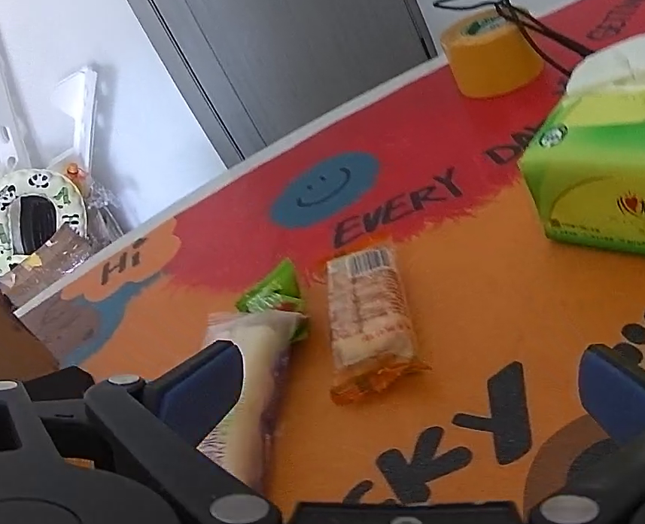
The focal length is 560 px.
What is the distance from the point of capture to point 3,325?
1.138 feet

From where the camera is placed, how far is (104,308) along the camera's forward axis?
0.48 metres

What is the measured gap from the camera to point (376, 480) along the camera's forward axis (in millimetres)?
234

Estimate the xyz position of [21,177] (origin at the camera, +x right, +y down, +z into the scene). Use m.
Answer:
(-0.933, -0.234, 1.540)

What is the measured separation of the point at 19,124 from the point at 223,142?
762 mm

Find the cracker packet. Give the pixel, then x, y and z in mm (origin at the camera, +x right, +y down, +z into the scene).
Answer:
(372, 321), at (24, 29, 274)

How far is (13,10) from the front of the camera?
1568mm

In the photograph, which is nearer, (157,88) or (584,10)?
(584,10)

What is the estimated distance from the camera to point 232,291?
40.0 cm

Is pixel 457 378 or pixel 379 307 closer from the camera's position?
pixel 457 378

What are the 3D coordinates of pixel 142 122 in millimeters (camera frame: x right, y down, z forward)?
(-646, -476, 1880)

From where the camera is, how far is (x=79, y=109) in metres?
1.71

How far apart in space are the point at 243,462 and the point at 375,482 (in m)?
0.06

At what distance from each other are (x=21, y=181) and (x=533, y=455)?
1.71 meters

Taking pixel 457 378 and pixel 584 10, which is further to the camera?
pixel 584 10

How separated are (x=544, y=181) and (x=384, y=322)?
0.337 ft

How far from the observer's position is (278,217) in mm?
447

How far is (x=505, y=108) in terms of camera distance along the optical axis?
16.14 inches
